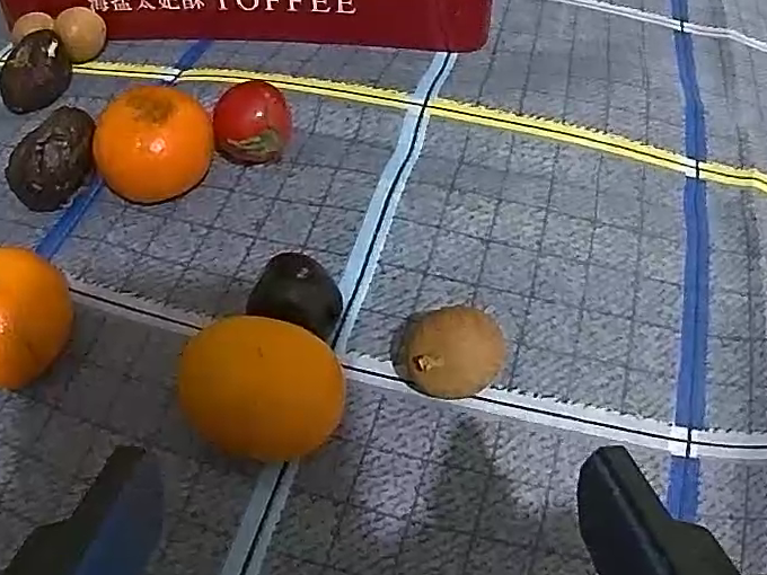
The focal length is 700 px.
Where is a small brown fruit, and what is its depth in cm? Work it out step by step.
Pixel: (453, 351)
Opposite edges: (397, 351), (505, 351)
Size in the image = 505 - 397 = 108 px
Actual size ≈ 2.8 cm
Distance = focal length * actual size / size in the image = 700 * 2.8 / 108 = 18.1 cm
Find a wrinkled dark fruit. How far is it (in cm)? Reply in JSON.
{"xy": [52, 162], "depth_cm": 21.0}
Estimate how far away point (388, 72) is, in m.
0.268
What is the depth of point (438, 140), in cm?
24.4
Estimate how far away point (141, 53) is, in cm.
28.6
